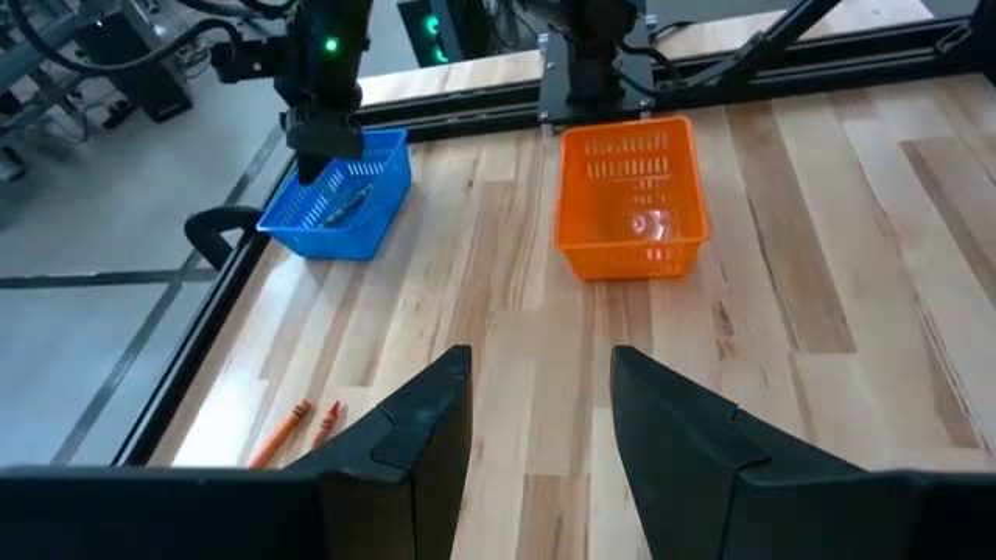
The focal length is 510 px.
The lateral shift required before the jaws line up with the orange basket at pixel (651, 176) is 13 cm to the right.
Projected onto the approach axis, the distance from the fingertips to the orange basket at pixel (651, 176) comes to 39 cm.
